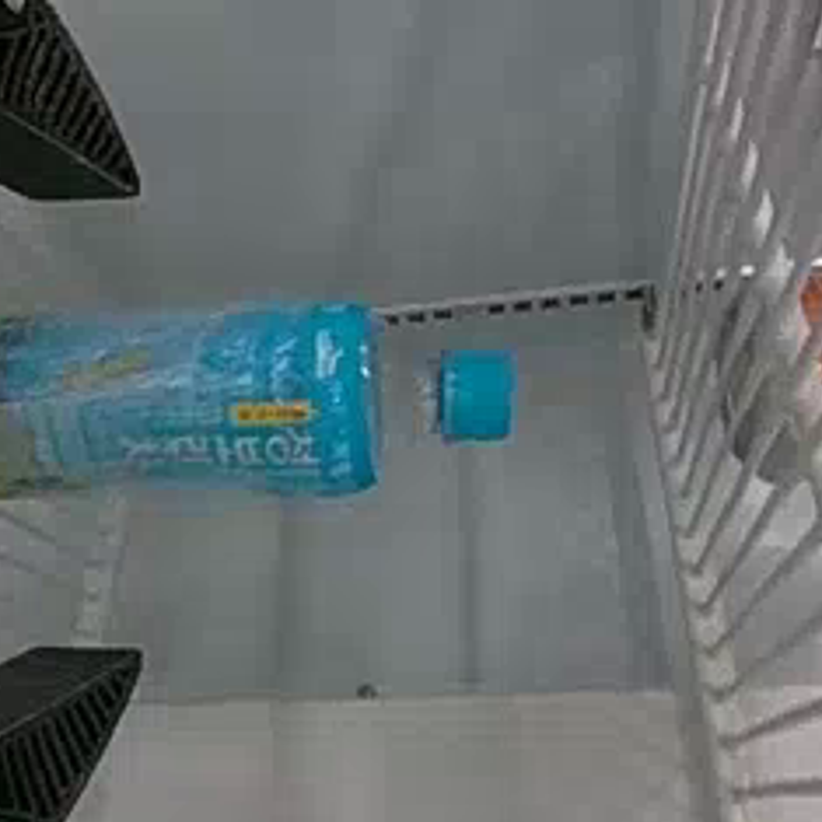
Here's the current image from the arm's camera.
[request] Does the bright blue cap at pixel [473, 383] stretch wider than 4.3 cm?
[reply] No.
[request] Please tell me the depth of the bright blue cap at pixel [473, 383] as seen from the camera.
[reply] 237 mm.
